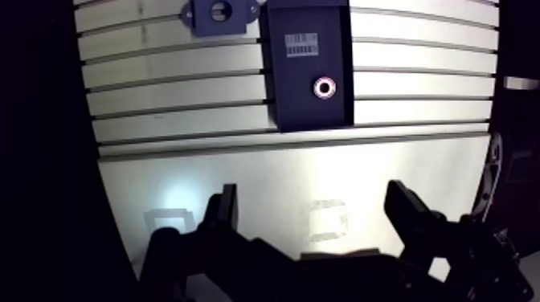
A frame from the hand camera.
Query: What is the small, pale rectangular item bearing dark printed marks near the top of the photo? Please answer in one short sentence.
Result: It is a printed label that appears to carry a barcode.
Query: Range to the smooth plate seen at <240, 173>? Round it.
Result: Around 0.53 m.
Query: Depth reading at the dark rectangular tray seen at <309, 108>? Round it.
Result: I'd say 0.50 m.
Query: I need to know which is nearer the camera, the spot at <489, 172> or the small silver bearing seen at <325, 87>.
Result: I'd say the small silver bearing seen at <325, 87>.
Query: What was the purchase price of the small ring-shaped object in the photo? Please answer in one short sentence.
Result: The purchase price of the ring-shaped object cannot be determined from the photo.
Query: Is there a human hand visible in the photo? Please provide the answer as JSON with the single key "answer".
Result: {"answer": "no"}
